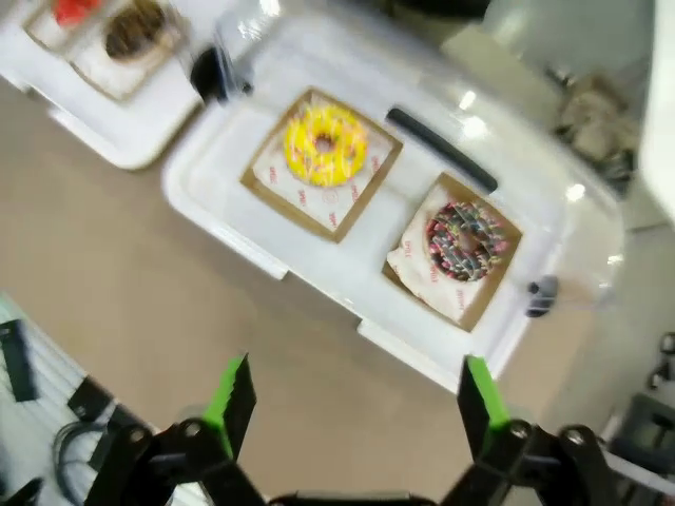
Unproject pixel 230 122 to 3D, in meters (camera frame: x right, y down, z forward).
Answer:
(-0.126, -0.164, 0.417)

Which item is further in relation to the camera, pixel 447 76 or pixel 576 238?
pixel 576 238

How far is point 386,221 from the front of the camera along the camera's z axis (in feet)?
1.45

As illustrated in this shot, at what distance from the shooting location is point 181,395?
0.41 metres

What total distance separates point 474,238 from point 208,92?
0.35 m

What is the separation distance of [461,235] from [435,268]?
52mm

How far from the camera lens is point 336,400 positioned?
0.44m

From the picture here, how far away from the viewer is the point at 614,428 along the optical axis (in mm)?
1453

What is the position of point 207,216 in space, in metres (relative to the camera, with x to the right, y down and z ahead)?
(-0.144, -0.051, 0.403)

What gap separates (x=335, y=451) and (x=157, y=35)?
0.58m

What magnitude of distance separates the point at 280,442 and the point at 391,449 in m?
0.14

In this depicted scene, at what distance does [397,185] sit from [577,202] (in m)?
0.27

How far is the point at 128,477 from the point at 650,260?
2.25m

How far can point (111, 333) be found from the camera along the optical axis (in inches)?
16.01

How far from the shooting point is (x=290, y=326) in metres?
0.43

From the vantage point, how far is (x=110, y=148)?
39.3 cm

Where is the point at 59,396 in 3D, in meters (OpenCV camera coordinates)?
(-0.493, 0.238, 0.520)

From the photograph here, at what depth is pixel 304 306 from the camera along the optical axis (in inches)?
17.15

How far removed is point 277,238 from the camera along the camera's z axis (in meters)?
0.43

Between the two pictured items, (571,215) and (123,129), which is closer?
(123,129)

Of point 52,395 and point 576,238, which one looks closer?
point 576,238
